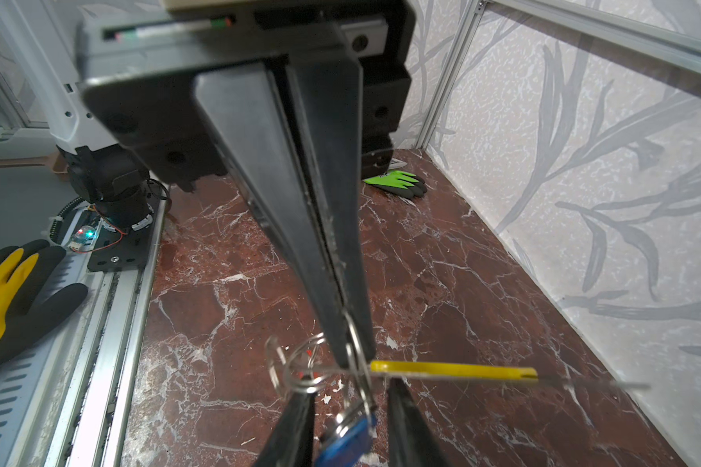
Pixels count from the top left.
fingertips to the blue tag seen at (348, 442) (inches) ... 1.1
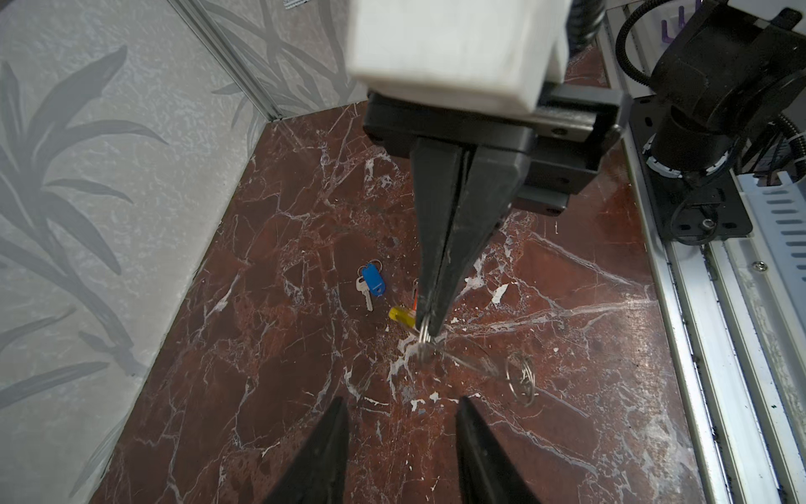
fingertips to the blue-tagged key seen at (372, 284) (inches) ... 12.0
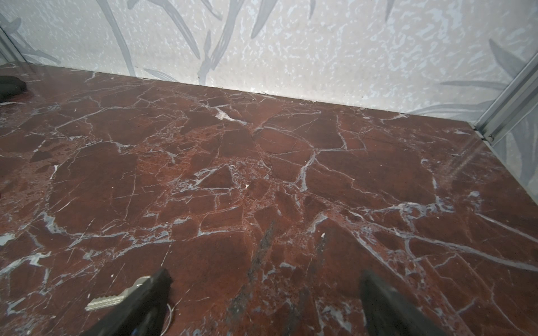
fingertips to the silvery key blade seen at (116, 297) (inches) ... 5.7
